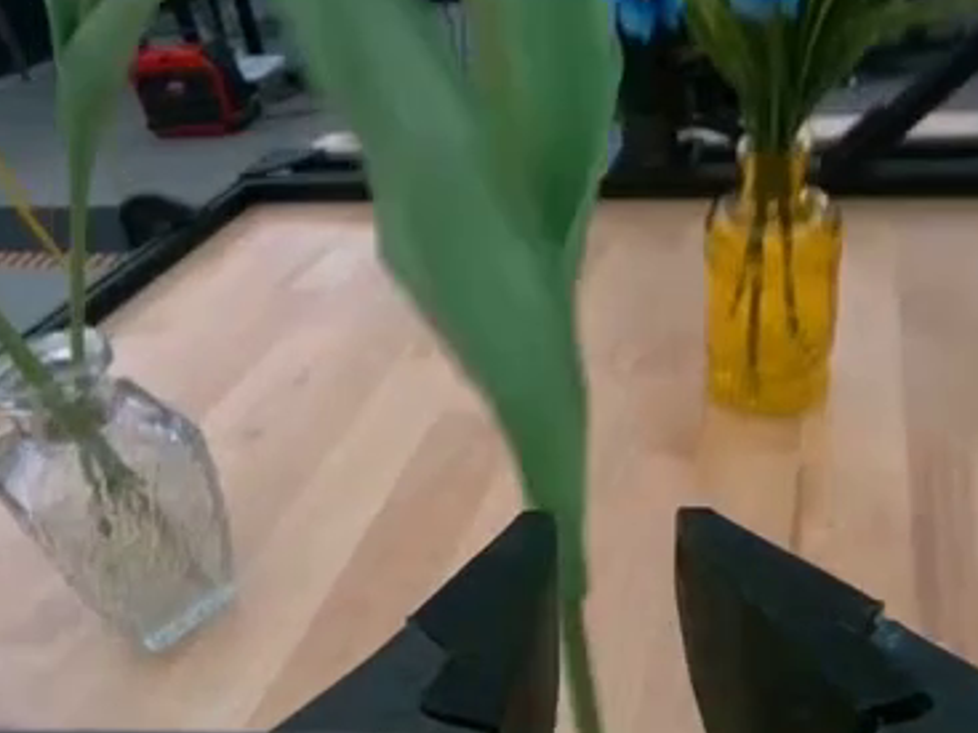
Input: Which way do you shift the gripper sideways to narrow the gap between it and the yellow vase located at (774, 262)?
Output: right
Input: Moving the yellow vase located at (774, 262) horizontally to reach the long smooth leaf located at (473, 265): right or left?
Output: left
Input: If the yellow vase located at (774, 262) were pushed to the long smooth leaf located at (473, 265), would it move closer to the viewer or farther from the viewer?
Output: closer
